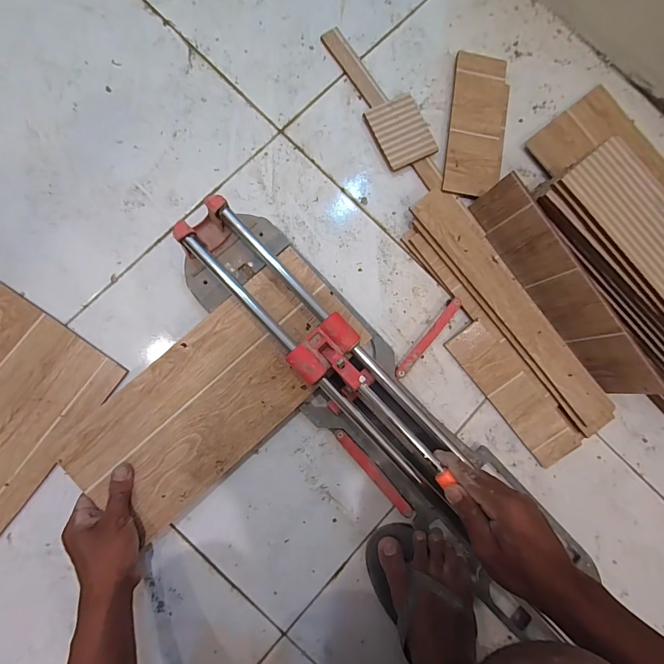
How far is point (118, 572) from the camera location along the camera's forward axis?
1.247 feet

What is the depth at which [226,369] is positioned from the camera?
0.466 metres

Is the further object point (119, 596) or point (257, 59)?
point (257, 59)

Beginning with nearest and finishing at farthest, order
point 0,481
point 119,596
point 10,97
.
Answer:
point 119,596, point 0,481, point 10,97

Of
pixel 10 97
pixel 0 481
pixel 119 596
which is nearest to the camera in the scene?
pixel 119 596

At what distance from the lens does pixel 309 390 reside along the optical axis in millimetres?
469

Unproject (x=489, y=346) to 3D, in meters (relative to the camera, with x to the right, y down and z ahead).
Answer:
(0.224, 0.021, 0.506)

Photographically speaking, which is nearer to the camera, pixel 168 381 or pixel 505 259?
pixel 168 381

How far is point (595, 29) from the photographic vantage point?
588 millimetres

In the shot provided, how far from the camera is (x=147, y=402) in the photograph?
452 mm

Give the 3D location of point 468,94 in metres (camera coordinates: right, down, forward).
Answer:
(0.212, -0.369, 0.551)

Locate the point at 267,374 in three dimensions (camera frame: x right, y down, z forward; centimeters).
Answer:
(-8.5, 5.6, 46.8)

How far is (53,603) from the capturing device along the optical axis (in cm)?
44.2

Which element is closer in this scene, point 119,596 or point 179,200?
point 119,596

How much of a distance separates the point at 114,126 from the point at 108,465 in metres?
0.471

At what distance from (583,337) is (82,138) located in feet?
2.542

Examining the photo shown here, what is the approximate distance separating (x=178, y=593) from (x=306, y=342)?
0.369 m

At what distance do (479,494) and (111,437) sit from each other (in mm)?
436

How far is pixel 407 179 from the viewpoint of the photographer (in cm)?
54.7

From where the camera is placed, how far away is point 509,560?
32.9cm

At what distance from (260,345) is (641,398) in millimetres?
581

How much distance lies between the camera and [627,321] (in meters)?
0.471

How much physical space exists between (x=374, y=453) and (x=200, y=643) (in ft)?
1.081
